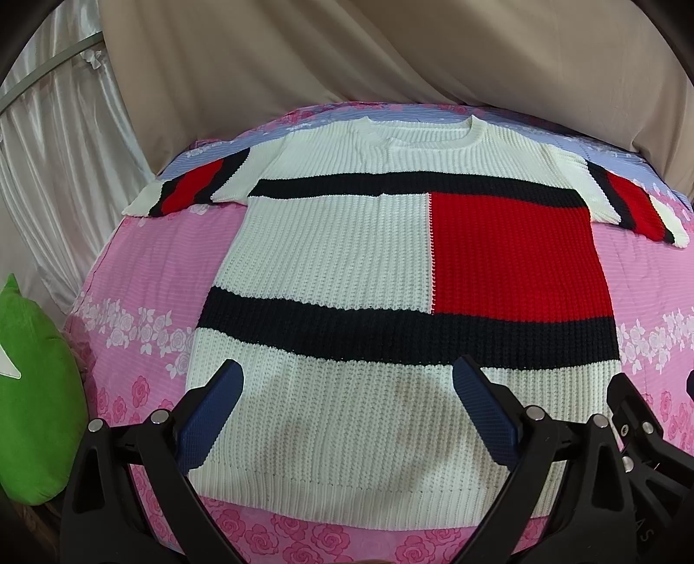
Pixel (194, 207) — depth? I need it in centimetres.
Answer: Its depth is about 37.4 cm.
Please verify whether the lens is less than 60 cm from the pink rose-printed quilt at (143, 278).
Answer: Yes.
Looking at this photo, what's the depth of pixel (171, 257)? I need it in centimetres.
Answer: 31.8 cm from the camera.
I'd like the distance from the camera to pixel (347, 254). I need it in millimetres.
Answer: About 252 mm.
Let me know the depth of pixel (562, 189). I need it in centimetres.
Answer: 24.5 cm, roughly.
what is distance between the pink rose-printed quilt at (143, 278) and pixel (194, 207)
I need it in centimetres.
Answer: About 14.3 cm apart.
